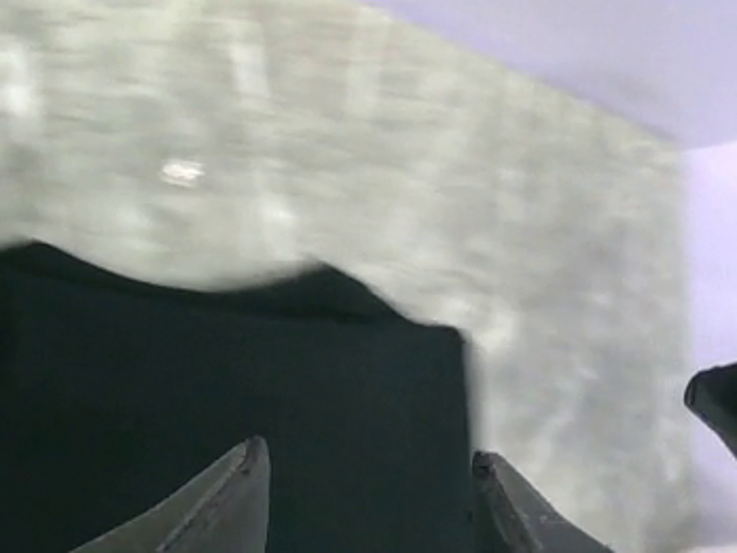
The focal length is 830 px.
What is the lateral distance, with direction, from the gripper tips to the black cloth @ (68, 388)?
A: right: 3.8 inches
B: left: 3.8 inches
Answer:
B: left: 3.8 inches
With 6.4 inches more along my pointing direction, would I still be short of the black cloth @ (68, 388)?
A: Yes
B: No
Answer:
B: No
